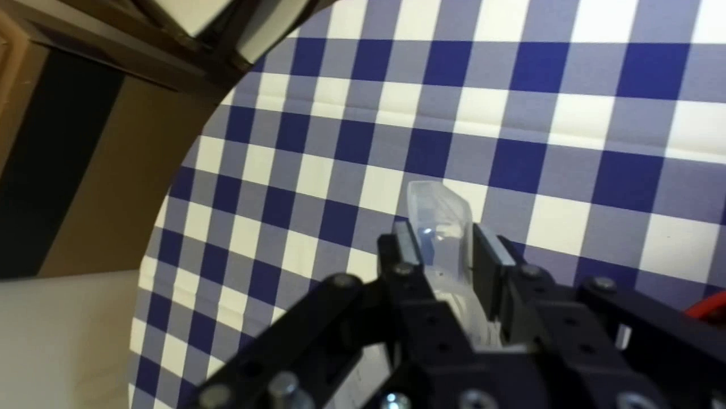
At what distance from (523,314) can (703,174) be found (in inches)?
11.26

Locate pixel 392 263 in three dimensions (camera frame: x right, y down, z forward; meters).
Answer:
(0.010, 0.020, 0.140)

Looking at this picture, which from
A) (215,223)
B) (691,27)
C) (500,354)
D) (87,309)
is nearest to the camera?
(500,354)

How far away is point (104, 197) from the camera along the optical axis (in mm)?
1066

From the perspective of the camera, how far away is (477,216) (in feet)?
1.252

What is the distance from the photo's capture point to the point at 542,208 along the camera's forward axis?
356mm

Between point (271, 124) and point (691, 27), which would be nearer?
point (691, 27)

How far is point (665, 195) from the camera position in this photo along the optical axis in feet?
1.038

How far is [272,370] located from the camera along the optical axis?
87 mm

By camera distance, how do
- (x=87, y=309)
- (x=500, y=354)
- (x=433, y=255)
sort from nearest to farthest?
(x=500, y=354), (x=433, y=255), (x=87, y=309)

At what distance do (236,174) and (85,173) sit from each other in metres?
0.691

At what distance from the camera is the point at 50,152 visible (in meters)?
0.910

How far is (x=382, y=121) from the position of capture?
43.2cm

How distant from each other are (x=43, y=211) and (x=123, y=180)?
0.599ft

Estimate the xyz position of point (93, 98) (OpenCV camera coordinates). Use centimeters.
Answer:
(-58.8, -23.2, 91.0)

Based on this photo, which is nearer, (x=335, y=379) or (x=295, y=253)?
(x=335, y=379)

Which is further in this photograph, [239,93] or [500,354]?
[239,93]

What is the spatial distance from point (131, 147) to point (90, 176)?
117mm

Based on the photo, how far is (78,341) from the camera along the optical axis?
37.82 inches

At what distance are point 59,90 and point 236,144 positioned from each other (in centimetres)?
58.8

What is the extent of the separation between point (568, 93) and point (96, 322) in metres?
1.144

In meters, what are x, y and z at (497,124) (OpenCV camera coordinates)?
(0.123, -0.072, 0.377)

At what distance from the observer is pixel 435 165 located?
1.319 feet
